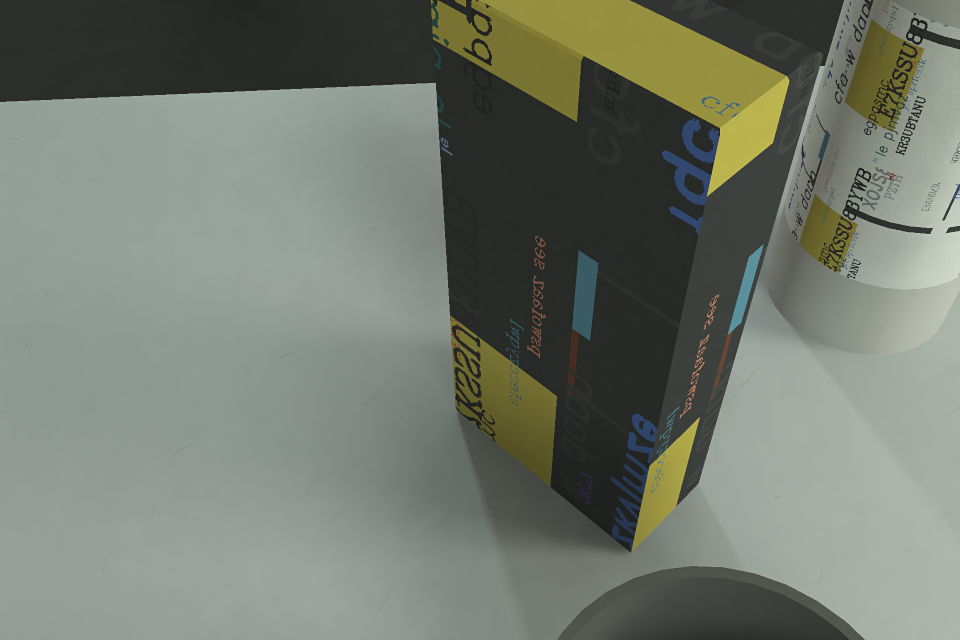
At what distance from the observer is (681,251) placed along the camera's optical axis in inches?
9.25

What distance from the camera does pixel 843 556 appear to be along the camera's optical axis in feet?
1.131

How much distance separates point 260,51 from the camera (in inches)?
85.77

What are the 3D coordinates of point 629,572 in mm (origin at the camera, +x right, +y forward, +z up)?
(52, 342, -88)

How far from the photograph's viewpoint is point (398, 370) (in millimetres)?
401

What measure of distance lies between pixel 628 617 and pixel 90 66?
7.171 feet

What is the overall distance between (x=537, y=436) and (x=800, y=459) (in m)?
0.104

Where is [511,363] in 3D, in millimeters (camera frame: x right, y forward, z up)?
(11, 331, -15)

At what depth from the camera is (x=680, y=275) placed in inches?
9.46

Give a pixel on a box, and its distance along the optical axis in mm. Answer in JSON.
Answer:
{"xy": [608, 230], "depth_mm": 251}

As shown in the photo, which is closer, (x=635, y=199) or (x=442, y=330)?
(x=635, y=199)

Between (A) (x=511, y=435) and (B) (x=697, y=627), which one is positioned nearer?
(B) (x=697, y=627)

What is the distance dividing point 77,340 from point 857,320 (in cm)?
32.0

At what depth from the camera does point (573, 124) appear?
238 mm

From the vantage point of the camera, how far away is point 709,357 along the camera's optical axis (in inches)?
11.28

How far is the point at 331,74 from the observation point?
83.40 inches

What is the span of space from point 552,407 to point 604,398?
0.103 feet

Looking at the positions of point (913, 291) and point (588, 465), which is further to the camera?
point (913, 291)
